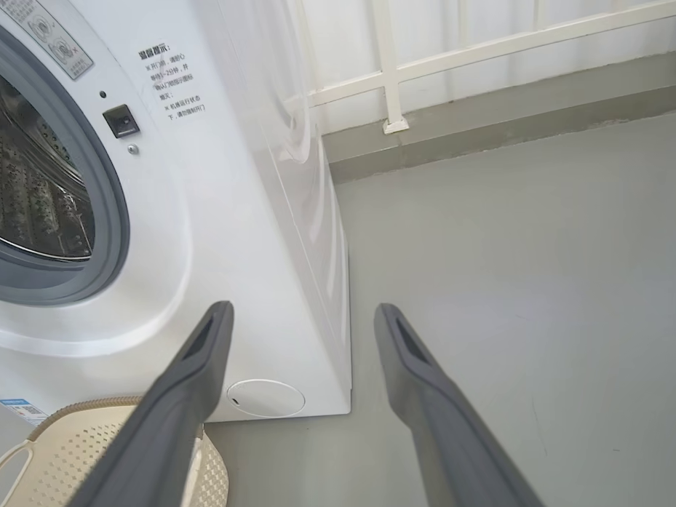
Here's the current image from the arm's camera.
The camera sees the surface at (x=606, y=214) at a depth of 706 mm.
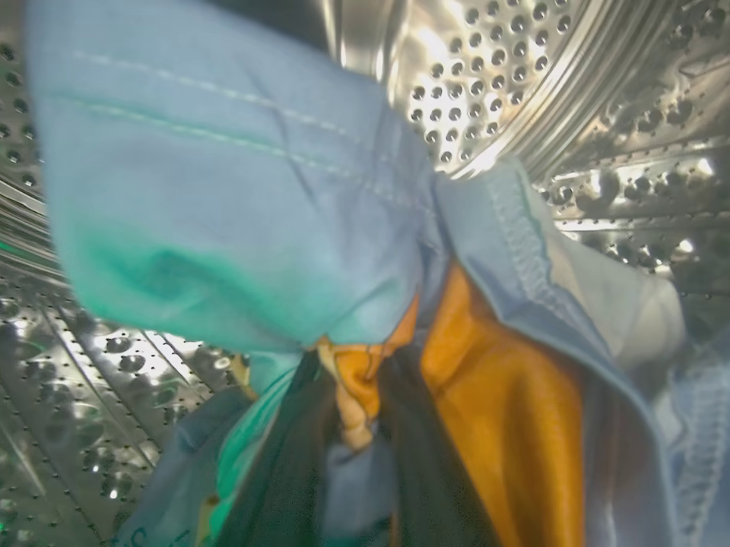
The camera sees the surface at (x=6, y=488) at a depth of 166 mm.
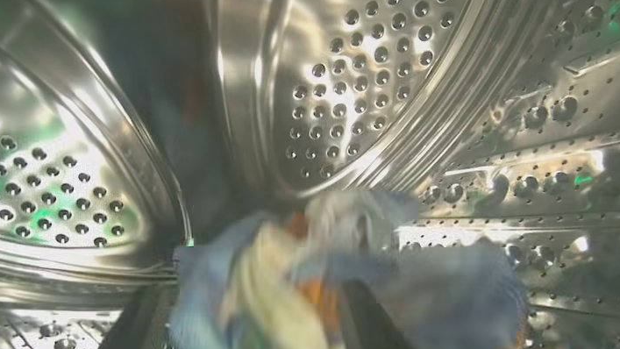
The camera sees the surface at (x=123, y=224) at a depth of 325 mm.
